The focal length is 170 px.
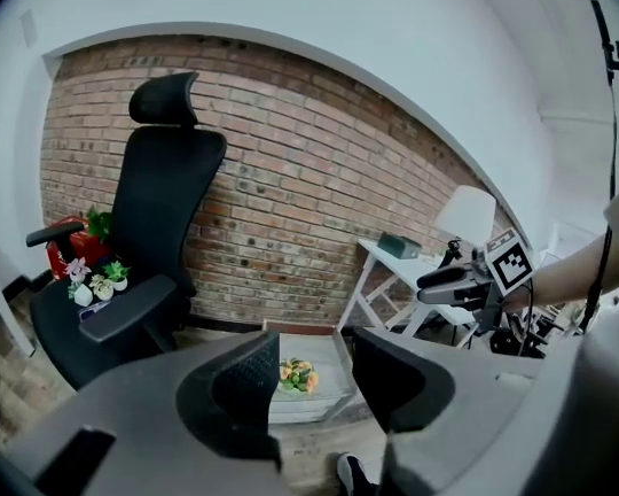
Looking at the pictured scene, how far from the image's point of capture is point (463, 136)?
24.98 inches

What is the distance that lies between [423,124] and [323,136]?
1.941 ft

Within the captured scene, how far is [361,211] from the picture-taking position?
84.9cm

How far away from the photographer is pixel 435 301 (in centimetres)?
24.3

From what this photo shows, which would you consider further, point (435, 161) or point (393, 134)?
point (435, 161)

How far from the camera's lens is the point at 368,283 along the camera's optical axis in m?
1.06

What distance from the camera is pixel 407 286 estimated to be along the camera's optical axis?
1.19m

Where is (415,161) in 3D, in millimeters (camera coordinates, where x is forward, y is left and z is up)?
(795, -577, 475)

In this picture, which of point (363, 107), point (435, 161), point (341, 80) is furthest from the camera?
point (435, 161)

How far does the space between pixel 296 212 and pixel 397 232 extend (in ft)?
1.98

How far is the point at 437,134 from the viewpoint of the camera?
70.3cm

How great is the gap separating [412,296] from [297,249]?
1.05 meters

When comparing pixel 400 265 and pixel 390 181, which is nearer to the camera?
pixel 400 265

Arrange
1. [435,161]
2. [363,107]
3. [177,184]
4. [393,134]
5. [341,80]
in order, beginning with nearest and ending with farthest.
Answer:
[177,184] < [341,80] < [363,107] < [393,134] < [435,161]

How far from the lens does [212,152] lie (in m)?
0.46

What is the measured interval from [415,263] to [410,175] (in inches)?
19.03

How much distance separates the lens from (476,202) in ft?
1.32

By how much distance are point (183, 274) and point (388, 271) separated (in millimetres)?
1077

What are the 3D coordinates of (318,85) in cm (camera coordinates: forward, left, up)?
(57.1, -2.8, 68.6)

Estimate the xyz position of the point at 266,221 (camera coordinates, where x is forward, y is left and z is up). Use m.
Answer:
(0.767, 0.194, 0.120)

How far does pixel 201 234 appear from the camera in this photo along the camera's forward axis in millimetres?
725

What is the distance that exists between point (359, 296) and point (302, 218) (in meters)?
0.48

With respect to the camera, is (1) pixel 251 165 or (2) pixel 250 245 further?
(2) pixel 250 245
